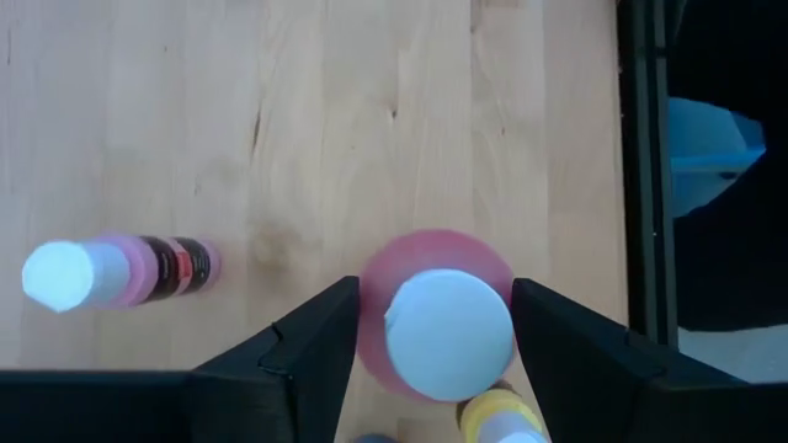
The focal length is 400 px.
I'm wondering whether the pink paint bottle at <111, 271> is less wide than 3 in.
Yes.
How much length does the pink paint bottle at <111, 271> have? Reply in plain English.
Roughly 4 in.
